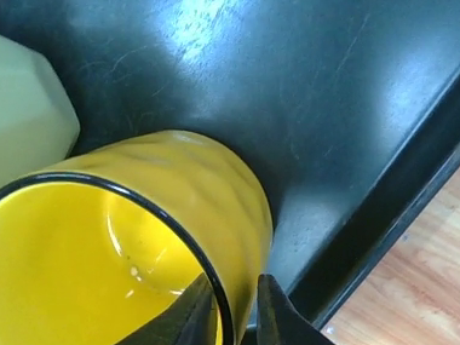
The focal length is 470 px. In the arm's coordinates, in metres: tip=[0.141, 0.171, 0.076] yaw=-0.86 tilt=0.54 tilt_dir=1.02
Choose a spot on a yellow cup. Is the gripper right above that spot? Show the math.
Yellow cup: at (115, 239)
Going straight down, the gripper lands at: (236, 286)
Gap right in the image ~ -0.064 m
Gap up in the image ~ -0.007 m, after correcting for the viewing angle (in raw pixels, the point is above the landing spot)
Image right, in the arm's axes = (cos(yaw), sin(yaw)) = (cos(-0.86), sin(-0.86)) = (0.652, -0.758)
Image up, in the arm's axes = (-sin(yaw), cos(yaw)) = (0.758, 0.652)
Move = gap right * image right + gap up * image up = -0.064 * (0.652, -0.758) + (-0.007) * (0.758, 0.652) = (-0.047, 0.044) m
Goal = tip + move = (0.141, 0.171) + (-0.047, 0.044) = (0.094, 0.215) m
Length of the move = sqrt((-0.047)**2 + 0.044**2) = 0.064 m
Lined up (within 0.02 m)? 0.064 >= 0.02, so no
